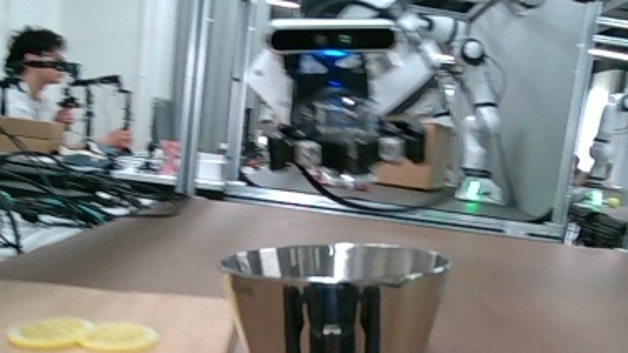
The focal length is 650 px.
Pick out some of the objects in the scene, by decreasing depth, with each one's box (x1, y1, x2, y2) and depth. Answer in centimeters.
- lemon slice: [78, 321, 160, 353]; 47.3 cm
- lemon slice: [7, 316, 93, 350]; 46.6 cm

